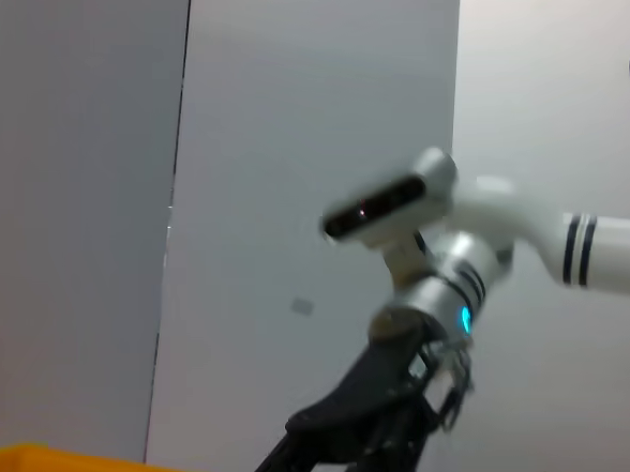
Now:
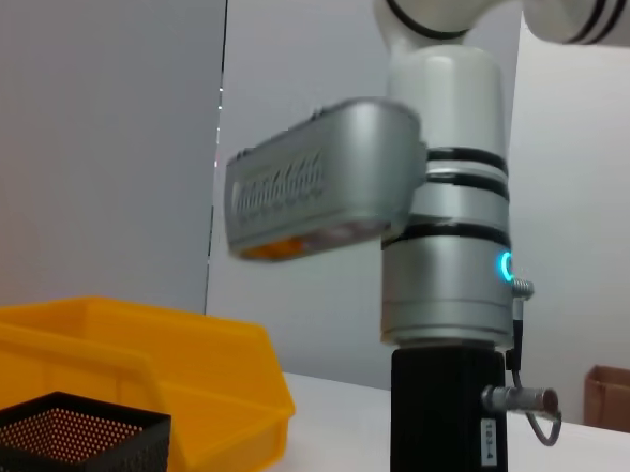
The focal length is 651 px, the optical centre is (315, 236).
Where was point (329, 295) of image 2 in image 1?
[275, 424]
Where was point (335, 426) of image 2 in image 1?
out of view
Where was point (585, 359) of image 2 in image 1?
[533, 468]
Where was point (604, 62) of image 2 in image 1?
[534, 178]
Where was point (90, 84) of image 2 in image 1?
[39, 224]
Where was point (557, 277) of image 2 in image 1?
[502, 384]
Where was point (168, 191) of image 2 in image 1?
[113, 322]
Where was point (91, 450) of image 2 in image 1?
out of view
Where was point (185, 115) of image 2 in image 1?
[133, 245]
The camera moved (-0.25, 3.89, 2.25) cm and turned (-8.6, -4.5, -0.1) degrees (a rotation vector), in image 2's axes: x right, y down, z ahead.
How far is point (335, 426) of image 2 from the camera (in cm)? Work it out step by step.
In image 1: out of view, so can't triangulate
Depth by eye: about 65.7 cm
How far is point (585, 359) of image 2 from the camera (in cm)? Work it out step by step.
In image 1: (533, 468)
Lens distortion: small
Corrected for the turn = (533, 468) rotated by (8.6, 4.5, 0.1) degrees = (581, 368)
Disparity in y = 368 - 359 = 9 px, too small to triangulate
Depth by eye: about 256.9 cm
